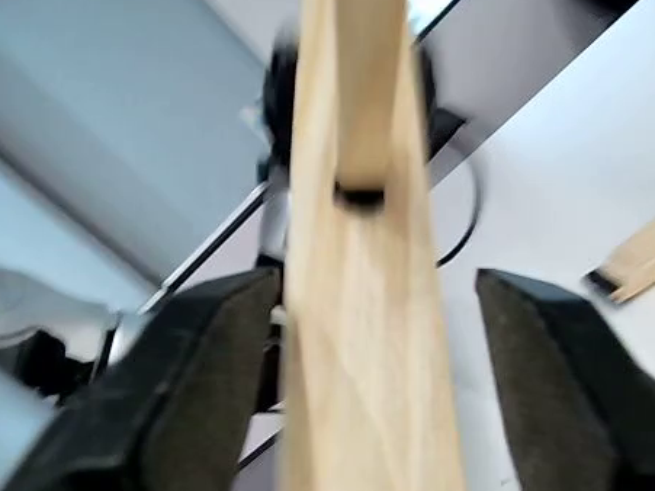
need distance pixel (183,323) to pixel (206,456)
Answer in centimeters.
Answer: 2.1 cm.
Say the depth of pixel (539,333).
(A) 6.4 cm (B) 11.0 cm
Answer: (A) 6.4 cm
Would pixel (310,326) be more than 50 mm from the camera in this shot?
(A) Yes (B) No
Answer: (A) Yes
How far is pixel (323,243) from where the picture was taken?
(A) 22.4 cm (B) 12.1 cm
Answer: (B) 12.1 cm
